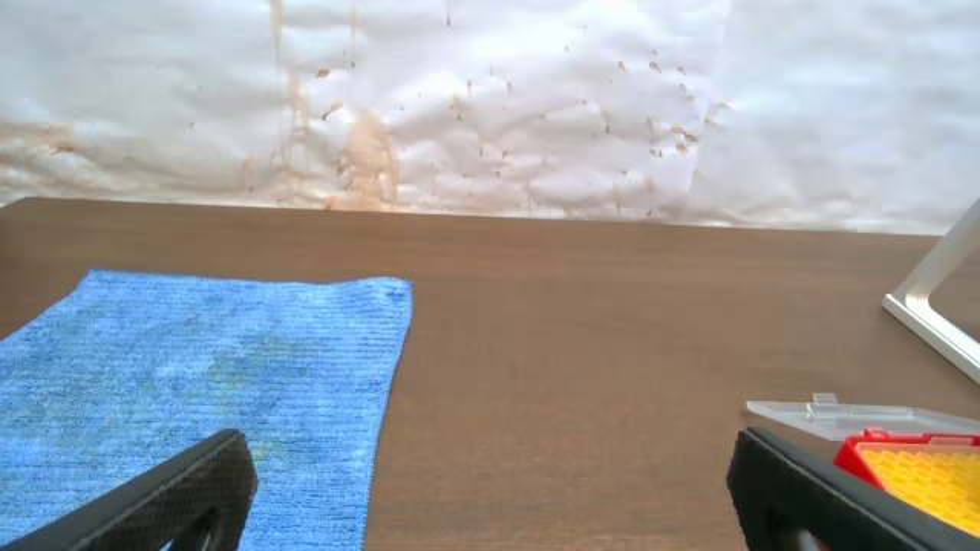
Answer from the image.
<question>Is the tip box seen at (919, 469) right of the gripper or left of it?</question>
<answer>Right.</answer>
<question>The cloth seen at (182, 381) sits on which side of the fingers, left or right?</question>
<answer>Left.</answer>
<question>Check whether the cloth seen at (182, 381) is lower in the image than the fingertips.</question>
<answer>No.</answer>
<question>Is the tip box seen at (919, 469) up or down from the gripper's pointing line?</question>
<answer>Down.</answer>
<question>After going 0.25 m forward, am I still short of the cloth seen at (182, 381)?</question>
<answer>No.</answer>
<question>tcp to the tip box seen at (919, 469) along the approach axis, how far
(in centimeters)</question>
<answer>13.5 cm.</answer>
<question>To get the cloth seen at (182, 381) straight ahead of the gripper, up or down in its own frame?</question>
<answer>Down.</answer>
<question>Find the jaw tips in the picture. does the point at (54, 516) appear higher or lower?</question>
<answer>Lower.</answer>
